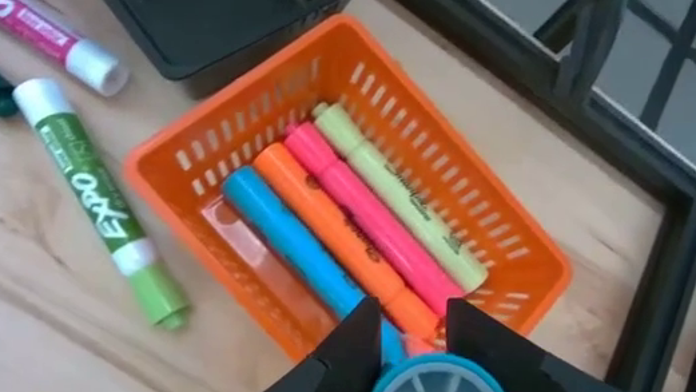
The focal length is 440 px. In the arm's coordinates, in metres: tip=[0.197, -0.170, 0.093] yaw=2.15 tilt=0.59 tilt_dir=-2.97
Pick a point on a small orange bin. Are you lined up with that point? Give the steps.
Small orange bin: pixel (342, 249)
Spot straight below the gripper: (334, 313)
Error right in the picture ~ 0.000 m
Error up in the picture ~ 0.029 m
Picture right, in the arm's axes = (cos(yaw), sin(yaw)) = (cos(2.15), sin(2.15)) = (-0.547, 0.837)
Picture up, in the arm's axes = (-sin(yaw), cos(yaw)) = (-0.837, -0.547)
Move = error right * picture right + error up * picture up = 0.000 * (-0.547, 0.837) + 0.029 * (-0.837, -0.547) = (-0.024, -0.016) m
Target = tip + move = (0.197, -0.170) + (-0.024, -0.016) = (0.173, -0.186) m
Distance to move = sqrt((-0.024)**2 + (-0.016)**2) = 0.029 m
Lined up (within 0.02 m)? 0.029 >= 0.02, so no
